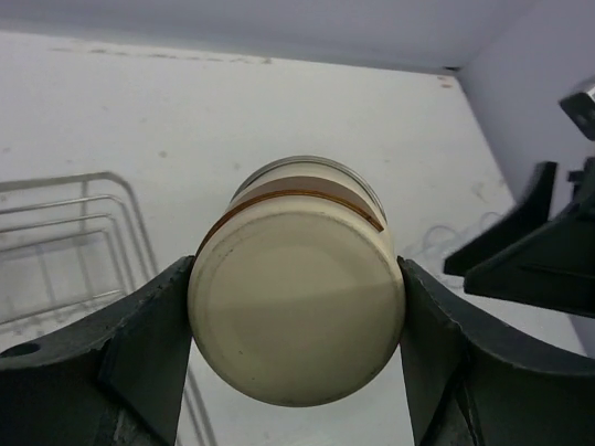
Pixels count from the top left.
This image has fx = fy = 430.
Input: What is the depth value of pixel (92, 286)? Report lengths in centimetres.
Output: approx. 42.5 centimetres
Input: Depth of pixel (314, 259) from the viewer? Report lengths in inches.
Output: approx. 4.8 inches
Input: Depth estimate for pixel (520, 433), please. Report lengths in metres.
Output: approx. 0.062 metres
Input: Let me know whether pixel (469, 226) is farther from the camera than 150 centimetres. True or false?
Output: false
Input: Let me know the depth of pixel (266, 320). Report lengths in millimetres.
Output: approx. 124 millimetres
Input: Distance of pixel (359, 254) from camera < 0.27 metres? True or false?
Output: true
